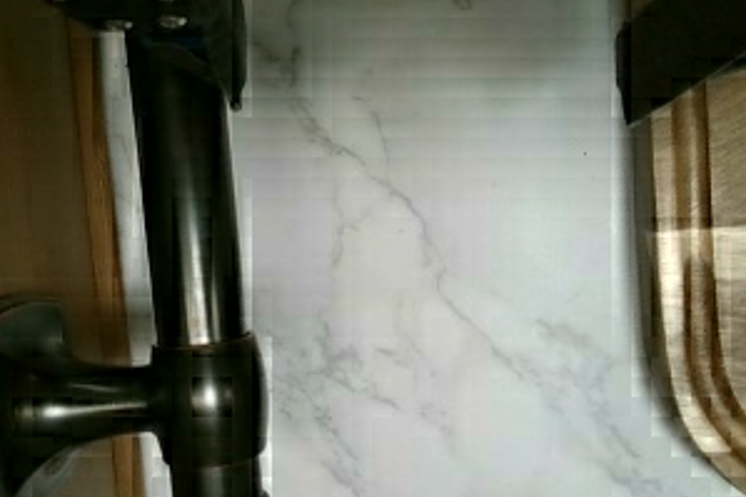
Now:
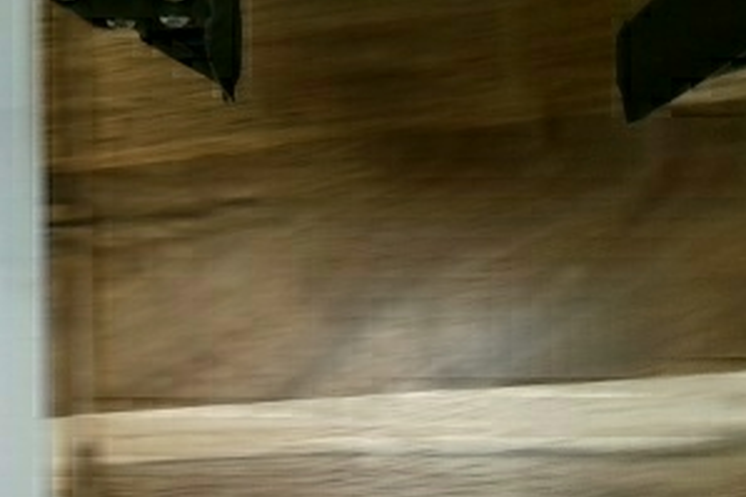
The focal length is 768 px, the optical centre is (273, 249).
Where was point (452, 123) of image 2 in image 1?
out of view
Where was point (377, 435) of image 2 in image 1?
out of view
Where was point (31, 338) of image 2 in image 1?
[600, 154]
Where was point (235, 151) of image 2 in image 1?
out of view
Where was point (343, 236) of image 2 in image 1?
out of view
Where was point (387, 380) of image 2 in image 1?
out of view
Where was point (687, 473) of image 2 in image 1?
out of view
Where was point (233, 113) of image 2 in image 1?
out of view
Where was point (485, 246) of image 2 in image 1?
out of view
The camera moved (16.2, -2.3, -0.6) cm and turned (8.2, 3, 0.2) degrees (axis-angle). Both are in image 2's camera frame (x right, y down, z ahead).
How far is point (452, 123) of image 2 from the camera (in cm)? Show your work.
In image 1: out of view, so can't triangulate
Depth by eye ≈ 21.7 cm
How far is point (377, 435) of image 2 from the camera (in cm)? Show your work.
In image 1: out of view, so can't triangulate
Depth by eye ≈ 21.4 cm
